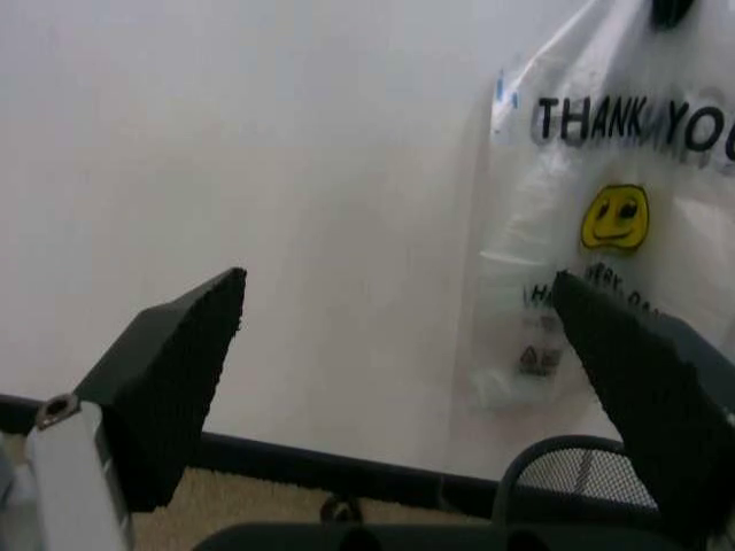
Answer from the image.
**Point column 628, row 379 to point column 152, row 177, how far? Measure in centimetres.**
48.5 cm

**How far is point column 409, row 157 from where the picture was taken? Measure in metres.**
0.431 m

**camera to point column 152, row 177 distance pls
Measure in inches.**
17.4 in

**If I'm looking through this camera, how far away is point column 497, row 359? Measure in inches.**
17.0 in

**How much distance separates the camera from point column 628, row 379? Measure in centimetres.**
9.1 cm

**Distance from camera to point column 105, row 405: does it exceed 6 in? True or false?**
False

